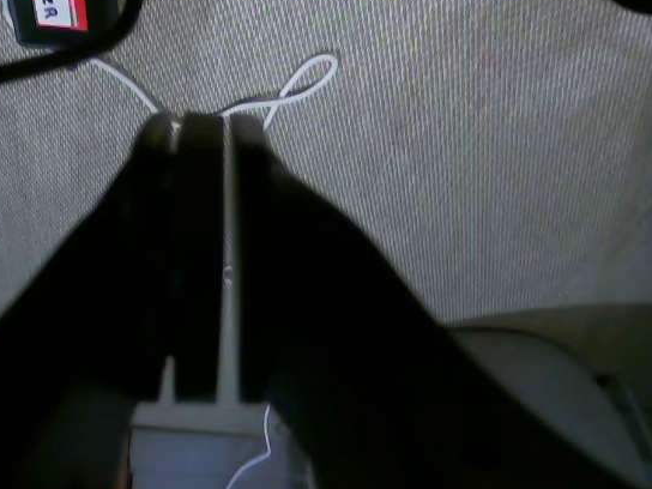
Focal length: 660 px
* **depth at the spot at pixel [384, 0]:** 701 mm
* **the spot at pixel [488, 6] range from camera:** 723 mm
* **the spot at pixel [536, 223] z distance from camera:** 996 mm
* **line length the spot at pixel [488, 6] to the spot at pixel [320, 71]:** 186 mm
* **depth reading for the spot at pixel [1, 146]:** 791 mm
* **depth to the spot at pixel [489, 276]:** 1082 mm
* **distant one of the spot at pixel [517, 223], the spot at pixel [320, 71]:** the spot at pixel [517, 223]
